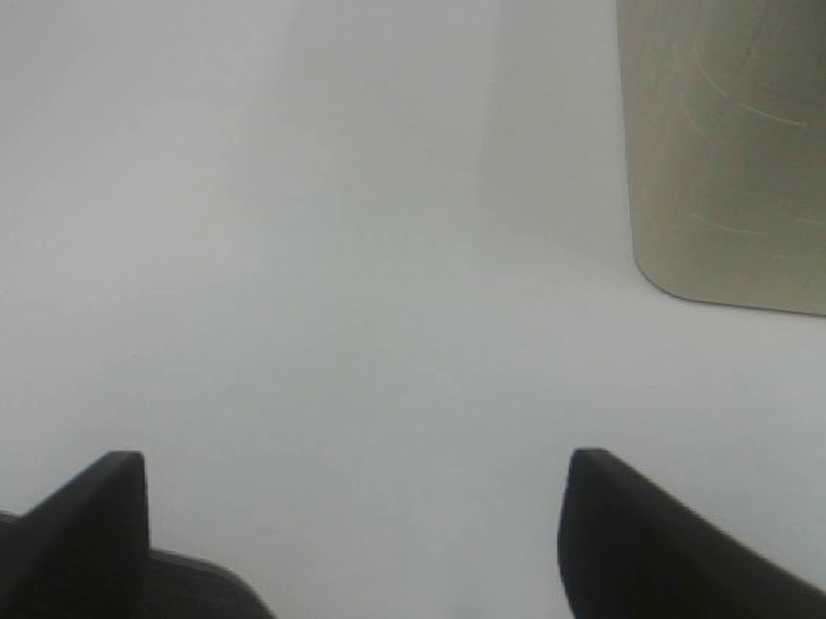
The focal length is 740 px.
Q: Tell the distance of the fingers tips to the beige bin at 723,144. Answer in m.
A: 0.279 metres.
